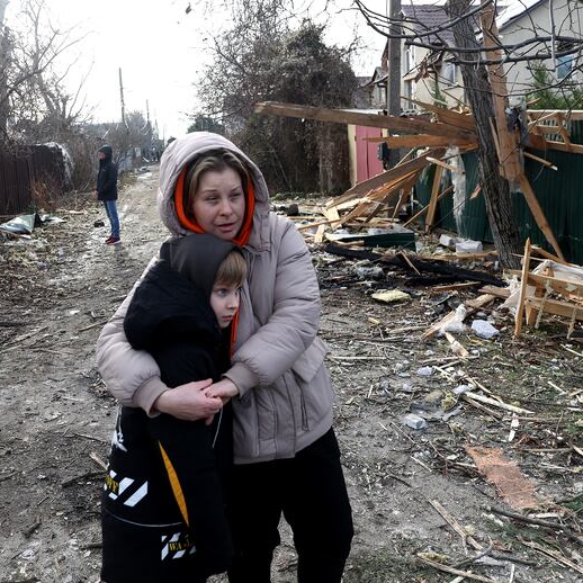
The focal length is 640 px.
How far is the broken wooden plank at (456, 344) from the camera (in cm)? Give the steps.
Opposite edges: (442, 333), (467, 357)
Real span ≈ 32.0 cm
Apparent span = sqrt((467 - 442)^2 + (357 - 333)^2) = 35 px
Depth = focal length * real span / apparent span = 640 * 32.0 / 35 = 585.1 cm
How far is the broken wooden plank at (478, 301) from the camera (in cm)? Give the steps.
Opposite edges: (466, 307), (495, 296)
Real span ≈ 34.0 cm
Apparent span = sqrt((495 - 466)^2 + (307 - 296)^2) = 31 px
Depth = focal length * real span / apparent span = 640 * 34.0 / 31 = 701.9 cm
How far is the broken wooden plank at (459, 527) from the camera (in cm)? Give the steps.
Opposite edges: (428, 500), (479, 550)
Real span ≈ 36.3 cm
Apparent span = sqrt((479 - 428)^2 + (550 - 500)^2) = 71 px
Depth = focal length * real span / apparent span = 640 * 36.3 / 71 = 327.2 cm
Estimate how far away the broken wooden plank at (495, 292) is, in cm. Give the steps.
Opposite edges: (481, 287), (510, 294)
Real span ≈ 32.1 cm
Apparent span = sqrt((510 - 481)^2 + (294 - 287)^2) = 30 px
Depth = focal length * real span / apparent span = 640 * 32.1 / 30 = 684.8 cm
